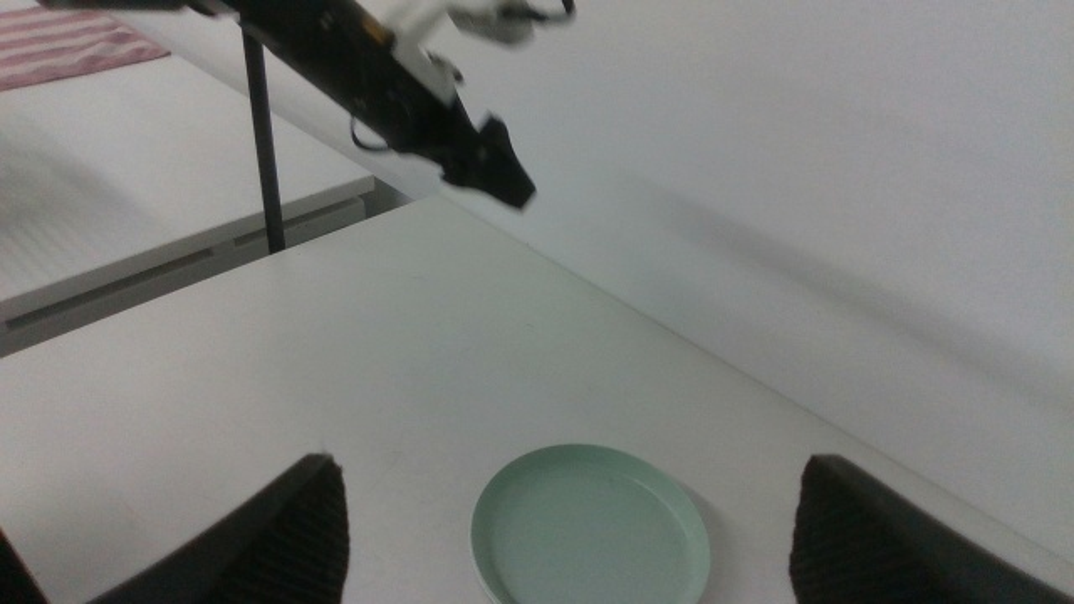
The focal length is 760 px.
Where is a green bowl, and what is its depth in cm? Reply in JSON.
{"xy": [593, 524], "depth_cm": 60.9}
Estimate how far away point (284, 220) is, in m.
1.00
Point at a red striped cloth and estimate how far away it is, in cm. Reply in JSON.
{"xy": [76, 47], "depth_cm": 133.8}
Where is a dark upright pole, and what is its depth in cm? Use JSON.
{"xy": [260, 143], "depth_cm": 82.8}
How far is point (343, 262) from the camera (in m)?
0.89
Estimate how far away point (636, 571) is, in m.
0.58
